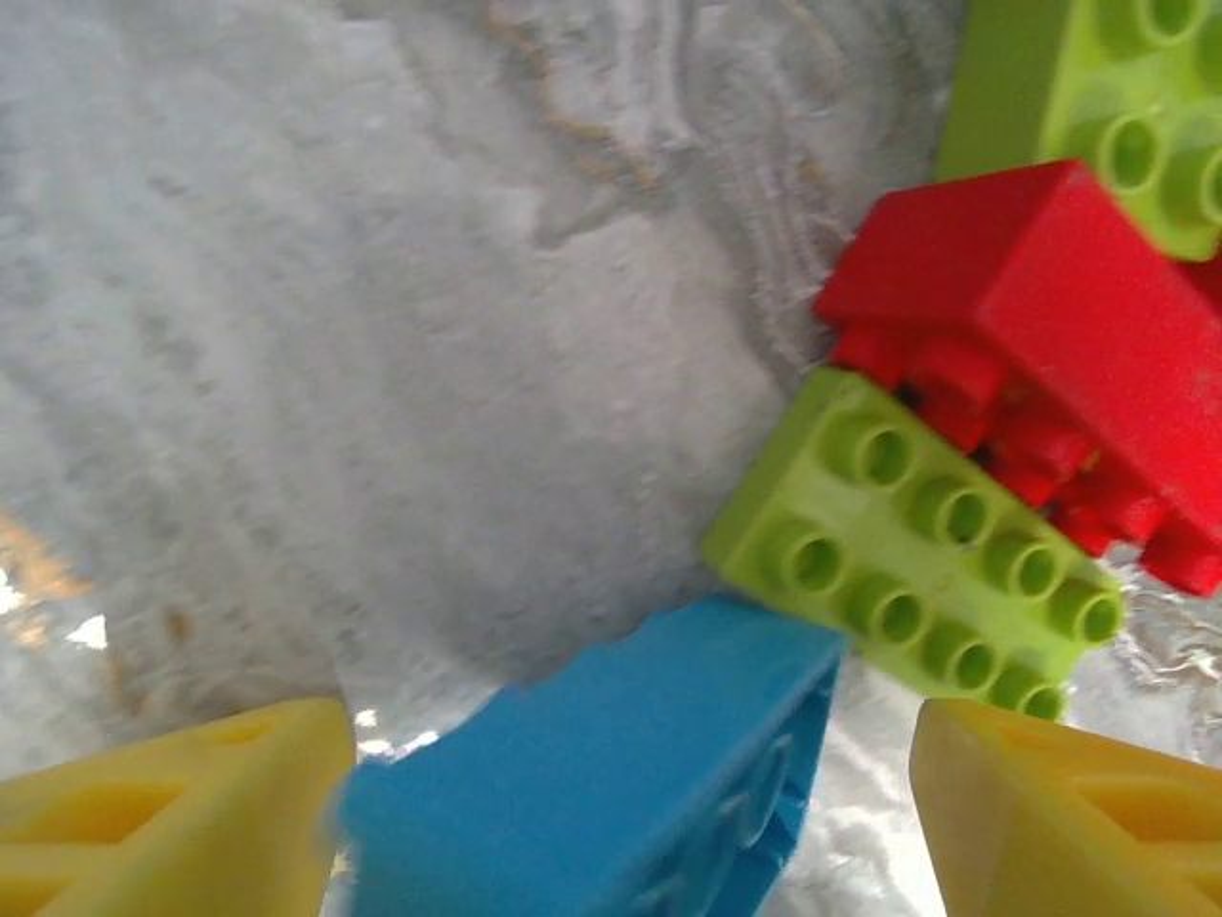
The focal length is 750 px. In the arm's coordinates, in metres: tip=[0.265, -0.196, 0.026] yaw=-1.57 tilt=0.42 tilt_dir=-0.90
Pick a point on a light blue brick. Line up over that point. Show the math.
Light blue brick: pixel (611, 784)
Spot straight below the gripper: (630, 741)
Gap right in the image ≈ -0.010 m
Gap up in the image ≈ 0.011 m, ignoring height (the point only appears below the landing spot because of the viewpoint)
Image right, in the arm's axes = (cos(yaw), sin(yaw)) = (cos(-1.57), sin(-1.57)) = (0.001, -1.000)
Image up, in the arm's axes = (-sin(yaw), cos(yaw)) = (1.000, 0.001)
Move = gap right × image right + gap up × image up = -0.010 × (0.001, -1.000) + 0.011 × (1.000, 0.001) = (0.011, 0.010) m
New position = tip + move = (0.265, -0.196) + (0.011, 0.010) = (0.276, -0.186) m
Distance to move = √(0.011² + 0.010²) = 0.015 m
Lined up already (within 0.02 m)? 0.015 < 0.02, so yes
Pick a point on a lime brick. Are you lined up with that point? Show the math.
Lime brick: pixel (917, 554)
Spot straight below the gripper: (630, 741)
Gap right in the image ≈ 0.043 m
Gap up in the image ≈ 0.018 m
Image right, in the arm's axes = (cos(yaw), sin(yaw)) = (cos(-1.57), sin(-1.57)) = (0.001, -1.000)
Image up, in the arm's axes = (-sin(yaw), cos(yaw)) = (1.000, 0.001)
Move = gap right × image right + gap up × image up = 0.043 × (0.001, -1.000) + 0.018 × (1.000, 0.001) = (0.018, -0.043) m
New position = tip + move = (0.265, -0.196) + (0.018, -0.043) = (0.283, -0.239) m
Distance to move = √(0.018² + (-0.043)²) = 0.047 m
Lined up (within 0.02 m)? 0.047 ≥ 0.02, so no
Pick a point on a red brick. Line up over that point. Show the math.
Red brick: pixel (1051, 306)
Spot straight below the gripper: (630, 741)
Gap right in the image ≈ 0.038 m
Gap up in the image ≈ 0.052 m
Image right, in the arm's axes = (cos(yaw), sin(yaw)) = (cos(-1.57), sin(-1.57)) = (0.001, -1.000)
Image up, in the arm's axes = (-sin(yaw), cos(yaw)) = (1.000, 0.001)
Move = gap right × image right + gap up × image up = 0.038 × (0.001, -1.000) + 0.052 × (1.000, 0.001) = (0.052, -0.038) m
New position = tip + move = (0.265, -0.196) + (0.052, -0.038) = (0.317, -0.234) m
Distance to move = √(0.052² + (-0.038)²) = 0.064 m
Lined up already (within 0.02 m)? 0.064 ≥ 0.02, so no
